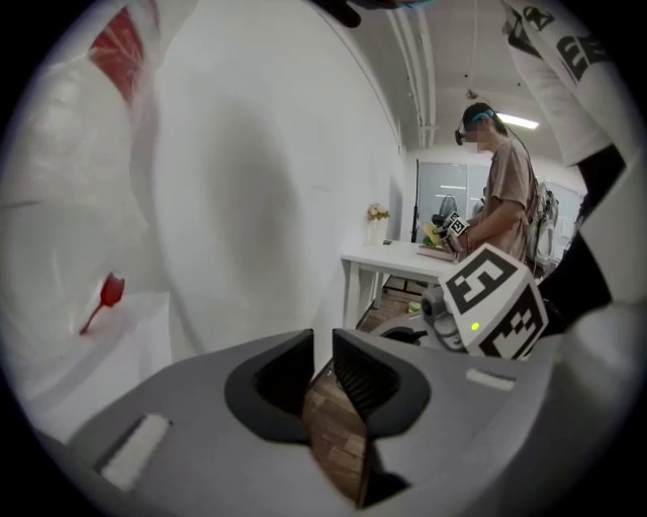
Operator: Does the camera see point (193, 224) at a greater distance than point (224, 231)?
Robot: no
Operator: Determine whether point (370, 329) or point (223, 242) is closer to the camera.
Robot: Pretty sure it's point (223, 242).
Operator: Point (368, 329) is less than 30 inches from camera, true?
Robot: no
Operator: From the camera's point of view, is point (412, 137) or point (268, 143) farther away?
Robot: Point (412, 137), it's more distant.
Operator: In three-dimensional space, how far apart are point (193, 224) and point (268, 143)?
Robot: About 10.9 inches, straight-line.
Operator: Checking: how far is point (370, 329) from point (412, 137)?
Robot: Straight line: 155.2 inches.
